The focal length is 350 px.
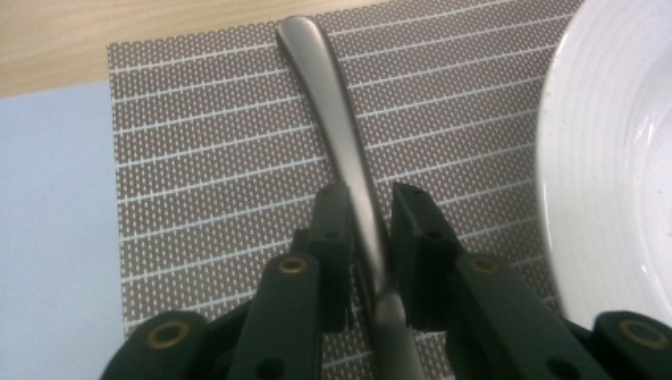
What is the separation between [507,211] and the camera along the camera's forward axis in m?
0.116

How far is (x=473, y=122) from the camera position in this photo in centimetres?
12.5

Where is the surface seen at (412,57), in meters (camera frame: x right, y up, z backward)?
(0.029, 0.051, -0.132)

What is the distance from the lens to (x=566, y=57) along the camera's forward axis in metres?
0.093

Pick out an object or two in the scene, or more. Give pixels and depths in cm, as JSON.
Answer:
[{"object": "metal utensil handle", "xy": [333, 103], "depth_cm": 12.1}]

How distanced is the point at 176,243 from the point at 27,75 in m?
0.094

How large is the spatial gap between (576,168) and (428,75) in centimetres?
6.3

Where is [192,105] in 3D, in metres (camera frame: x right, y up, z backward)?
(-0.051, 0.030, -0.122)

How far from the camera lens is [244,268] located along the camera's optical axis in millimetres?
106

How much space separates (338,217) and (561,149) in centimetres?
5.9

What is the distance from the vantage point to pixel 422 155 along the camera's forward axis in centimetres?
12.0

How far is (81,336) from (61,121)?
0.238ft

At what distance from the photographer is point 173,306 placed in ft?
0.334

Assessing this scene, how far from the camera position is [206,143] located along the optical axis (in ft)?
0.387

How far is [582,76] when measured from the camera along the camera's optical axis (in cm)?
9.3

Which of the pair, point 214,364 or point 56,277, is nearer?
point 214,364

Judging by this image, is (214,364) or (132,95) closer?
(214,364)

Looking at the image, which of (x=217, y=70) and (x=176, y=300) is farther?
(x=217, y=70)
